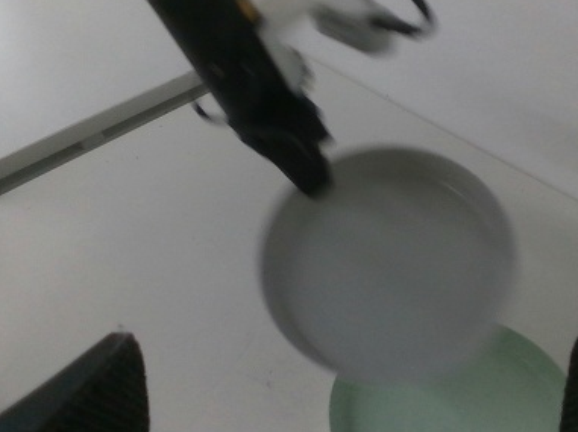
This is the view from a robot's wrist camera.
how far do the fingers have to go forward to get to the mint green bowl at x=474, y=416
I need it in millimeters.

The mint green bowl at x=474, y=416 is 327 mm ahead.

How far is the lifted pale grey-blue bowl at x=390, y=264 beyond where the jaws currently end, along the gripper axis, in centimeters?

29.6 cm ahead.

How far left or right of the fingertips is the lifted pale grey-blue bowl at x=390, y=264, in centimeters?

Best guess: 3.6 cm to the right.

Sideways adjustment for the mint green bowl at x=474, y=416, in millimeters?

Roughly 105 mm to the right for the mint green bowl at x=474, y=416.

